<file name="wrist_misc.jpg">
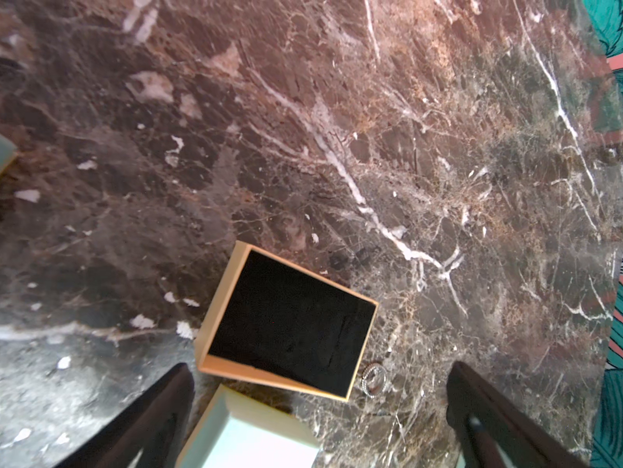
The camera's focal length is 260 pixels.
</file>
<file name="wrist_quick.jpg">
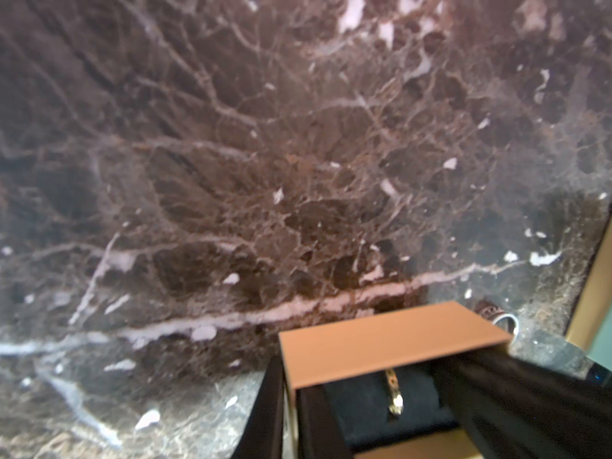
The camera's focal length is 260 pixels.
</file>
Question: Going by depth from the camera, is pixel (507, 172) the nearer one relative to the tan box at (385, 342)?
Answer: Nope.

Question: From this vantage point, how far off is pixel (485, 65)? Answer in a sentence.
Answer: Pixel (485, 65) appears at a camera distance of 102 millimeters.

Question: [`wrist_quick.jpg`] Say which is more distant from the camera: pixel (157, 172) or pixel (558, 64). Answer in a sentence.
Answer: Comparing how far pixel (157, 172) and pixel (558, 64) are from the camera, the farther is pixel (558, 64).

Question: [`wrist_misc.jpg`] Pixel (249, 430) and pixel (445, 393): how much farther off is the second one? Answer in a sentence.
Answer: The additional distance from the camera to pixel (445, 393), beyond pixel (249, 430), is 102 millimeters.

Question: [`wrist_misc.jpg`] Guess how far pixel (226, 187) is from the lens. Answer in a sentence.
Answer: Along the camera's viewing axis, pixel (226, 187) is 128 millimeters out.

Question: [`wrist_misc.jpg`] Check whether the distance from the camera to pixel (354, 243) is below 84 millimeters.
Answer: Nope.

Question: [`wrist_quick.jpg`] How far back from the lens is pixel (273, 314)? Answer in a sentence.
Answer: The picture puts pixel (273, 314) at a depth of 97 millimeters.

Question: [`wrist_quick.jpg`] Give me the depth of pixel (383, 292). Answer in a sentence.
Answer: From the lens, pixel (383, 292) is about 112 millimeters away.

